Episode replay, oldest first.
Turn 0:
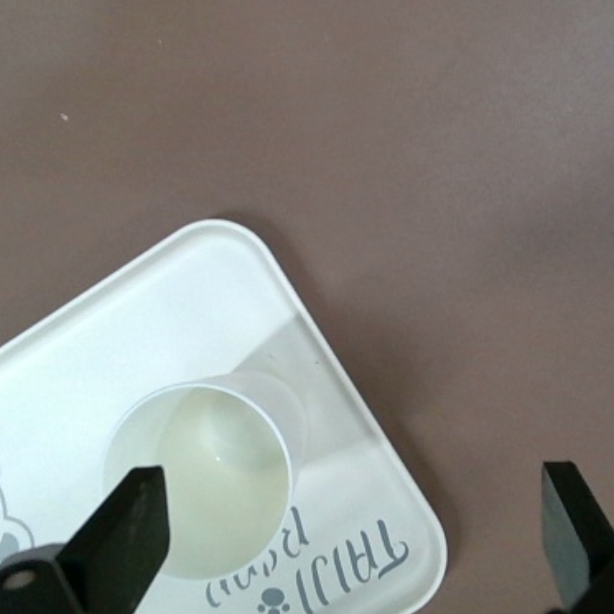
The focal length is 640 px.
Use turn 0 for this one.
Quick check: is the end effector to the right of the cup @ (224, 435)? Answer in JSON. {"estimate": true}
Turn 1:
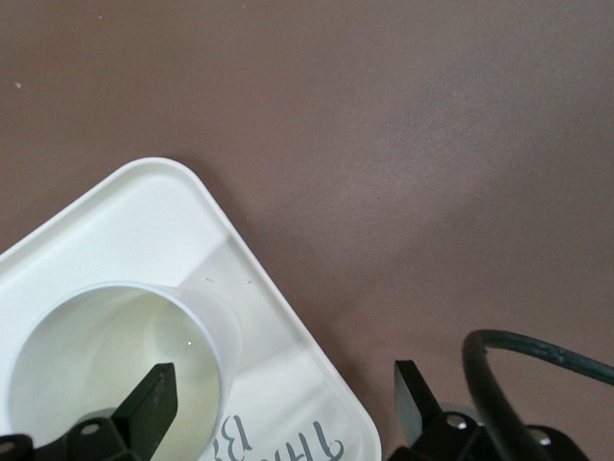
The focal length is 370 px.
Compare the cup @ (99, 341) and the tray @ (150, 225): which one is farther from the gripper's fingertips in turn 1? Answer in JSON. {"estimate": "tray"}
